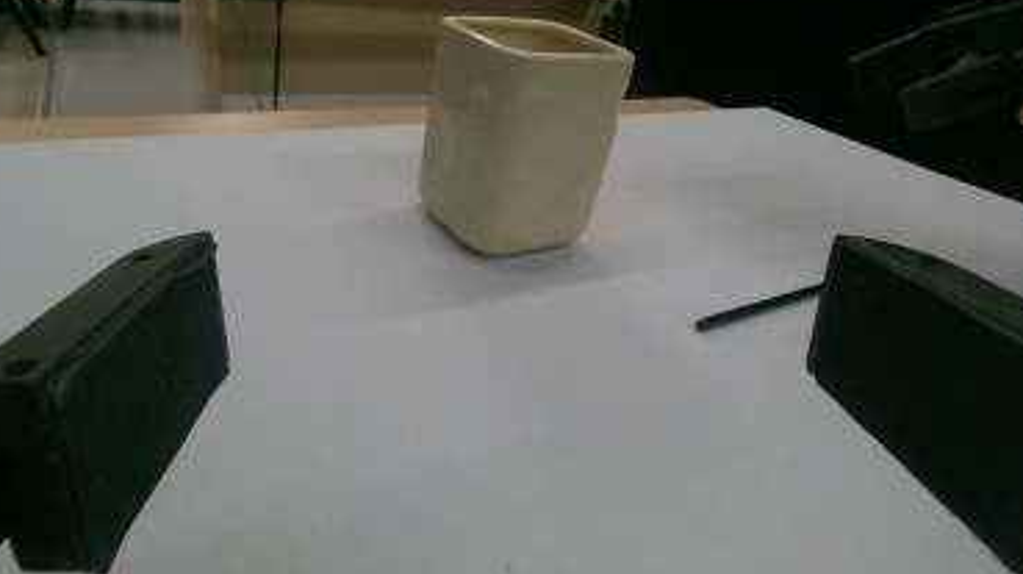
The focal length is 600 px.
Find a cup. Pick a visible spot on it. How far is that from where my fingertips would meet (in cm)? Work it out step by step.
Where the fingertips would meet: pixel (508, 257), depth: about 11.2 cm
Cup: pixel (519, 134), depth: about 27.8 cm
Ahead = object depth - fingertip depth = 27.8 - 11.2 = 16.6 cm
Right of the fingertips: about 2.0 cm
Down from the fingertips: about -5.4 cm
Straight-line distance = sqrt(ahead^2 + right^2 + down^2) = sqrt(16.6^2 + 2.0^2 + (-5.4)^2) = 17.6 cm
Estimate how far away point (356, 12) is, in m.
1.628
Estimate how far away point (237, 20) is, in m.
1.507
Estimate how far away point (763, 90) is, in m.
1.233
